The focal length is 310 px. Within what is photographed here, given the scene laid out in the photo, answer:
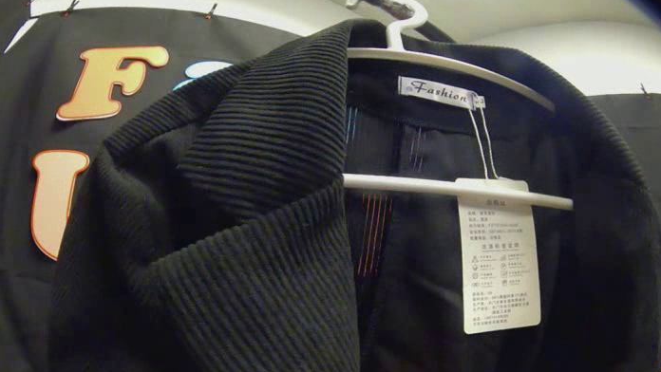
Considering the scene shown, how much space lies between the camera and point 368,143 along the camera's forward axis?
0.172 m

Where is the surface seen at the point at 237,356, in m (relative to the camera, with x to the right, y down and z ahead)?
(-0.029, 0.060, 0.078)

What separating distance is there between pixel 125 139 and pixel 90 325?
126 millimetres

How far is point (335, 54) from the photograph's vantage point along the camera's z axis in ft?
0.464

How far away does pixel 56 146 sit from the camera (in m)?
0.495

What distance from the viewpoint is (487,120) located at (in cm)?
17.9

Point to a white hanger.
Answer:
(454,190)

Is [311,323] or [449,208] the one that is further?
[449,208]

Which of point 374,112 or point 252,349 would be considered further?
point 374,112

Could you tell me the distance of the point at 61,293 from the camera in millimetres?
115

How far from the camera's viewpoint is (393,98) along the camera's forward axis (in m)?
0.181

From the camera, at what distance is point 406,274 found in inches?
5.86

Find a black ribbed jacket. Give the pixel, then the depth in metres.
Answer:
[264,304], 0.089 metres

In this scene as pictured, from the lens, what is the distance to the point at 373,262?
0.495ft

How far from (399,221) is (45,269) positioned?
709 mm

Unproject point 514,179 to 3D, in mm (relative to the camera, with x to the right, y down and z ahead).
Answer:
(115, -11, 167)

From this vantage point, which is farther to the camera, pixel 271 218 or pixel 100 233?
pixel 100 233

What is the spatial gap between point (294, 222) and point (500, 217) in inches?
4.83

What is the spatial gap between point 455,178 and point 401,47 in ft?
0.344
